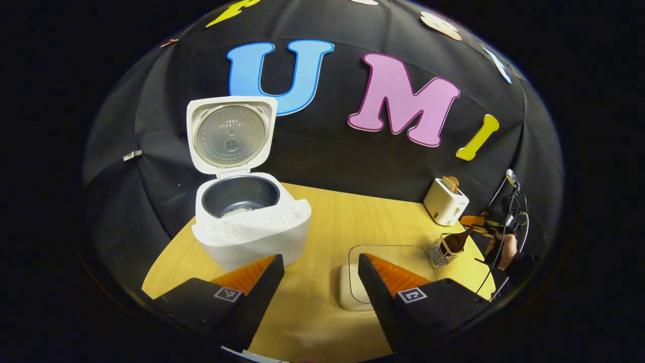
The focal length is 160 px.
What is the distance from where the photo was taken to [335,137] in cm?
50.0

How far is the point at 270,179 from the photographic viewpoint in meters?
0.448

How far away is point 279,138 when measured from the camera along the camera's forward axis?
510 mm

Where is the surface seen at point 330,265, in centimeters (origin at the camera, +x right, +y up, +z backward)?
(2.2, -23.5, -37.0)

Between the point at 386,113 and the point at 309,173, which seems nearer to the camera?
the point at 386,113

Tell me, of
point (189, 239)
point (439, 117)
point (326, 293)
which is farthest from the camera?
point (439, 117)

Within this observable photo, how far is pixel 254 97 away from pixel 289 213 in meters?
0.326

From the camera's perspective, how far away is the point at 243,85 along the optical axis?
1.185 feet

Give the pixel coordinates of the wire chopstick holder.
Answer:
(439, 253)

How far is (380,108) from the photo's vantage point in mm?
406

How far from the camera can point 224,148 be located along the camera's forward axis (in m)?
0.371

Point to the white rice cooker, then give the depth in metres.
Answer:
[252,229], 0.225 metres

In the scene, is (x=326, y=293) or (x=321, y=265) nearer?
(x=326, y=293)

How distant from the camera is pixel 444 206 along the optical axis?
54.0cm

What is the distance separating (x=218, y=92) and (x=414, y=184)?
872 millimetres

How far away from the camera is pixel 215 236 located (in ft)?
0.635

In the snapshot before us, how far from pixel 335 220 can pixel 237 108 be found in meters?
0.489

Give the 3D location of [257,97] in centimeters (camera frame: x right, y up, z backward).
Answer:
(-16.2, 25.0, -32.5)

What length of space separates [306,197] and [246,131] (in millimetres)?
358
